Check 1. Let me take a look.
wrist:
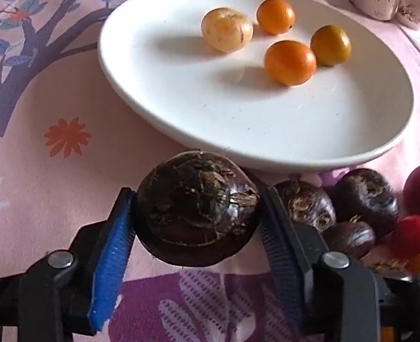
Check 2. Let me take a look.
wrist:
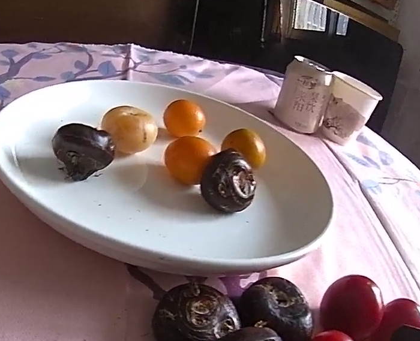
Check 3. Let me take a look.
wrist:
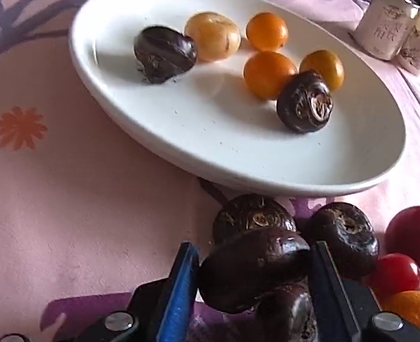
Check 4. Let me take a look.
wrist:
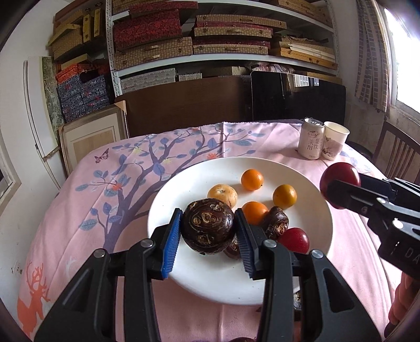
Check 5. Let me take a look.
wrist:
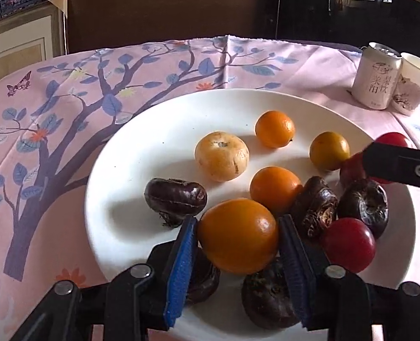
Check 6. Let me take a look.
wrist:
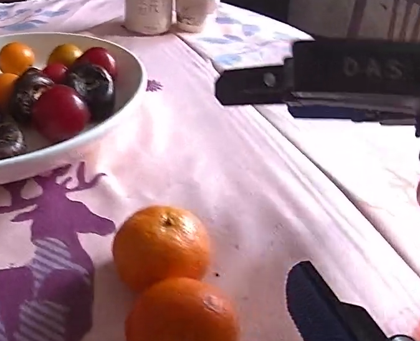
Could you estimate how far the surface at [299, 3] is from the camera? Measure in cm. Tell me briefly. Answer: About 161.2 centimetres.
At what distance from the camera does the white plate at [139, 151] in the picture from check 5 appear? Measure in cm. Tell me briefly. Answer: 22.4 centimetres, roughly.
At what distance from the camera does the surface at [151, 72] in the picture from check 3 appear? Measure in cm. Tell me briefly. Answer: Around 22.9 centimetres.
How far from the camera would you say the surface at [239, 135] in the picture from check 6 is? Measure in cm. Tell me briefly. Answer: Roughly 30.9 centimetres from the viewpoint.
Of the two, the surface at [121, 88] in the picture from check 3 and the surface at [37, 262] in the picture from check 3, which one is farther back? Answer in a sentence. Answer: The surface at [121, 88] in the picture from check 3 is more distant.
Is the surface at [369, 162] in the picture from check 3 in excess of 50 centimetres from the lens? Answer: no
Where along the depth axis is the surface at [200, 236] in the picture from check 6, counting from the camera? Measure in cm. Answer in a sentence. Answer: That's 17.6 centimetres.
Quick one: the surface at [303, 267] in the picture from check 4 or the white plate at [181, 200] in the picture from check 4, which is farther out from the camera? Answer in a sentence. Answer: The farther one is the white plate at [181, 200] in the picture from check 4.
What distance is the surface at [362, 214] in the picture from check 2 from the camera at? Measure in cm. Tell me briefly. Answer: Looks like 34.5 centimetres.
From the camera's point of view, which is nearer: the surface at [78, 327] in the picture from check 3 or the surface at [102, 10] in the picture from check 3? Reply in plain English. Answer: The surface at [78, 327] in the picture from check 3, I think.
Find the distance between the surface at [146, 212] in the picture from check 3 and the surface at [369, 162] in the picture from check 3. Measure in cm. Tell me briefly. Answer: Somewhere around 14.7 centimetres.
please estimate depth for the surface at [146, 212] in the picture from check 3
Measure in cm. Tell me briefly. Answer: About 18.1 centimetres.
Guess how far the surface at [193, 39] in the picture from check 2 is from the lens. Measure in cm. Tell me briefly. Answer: Roughly 113.9 centimetres.
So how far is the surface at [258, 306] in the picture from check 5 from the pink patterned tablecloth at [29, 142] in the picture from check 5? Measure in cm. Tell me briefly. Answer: Straight line: 30.0 centimetres.
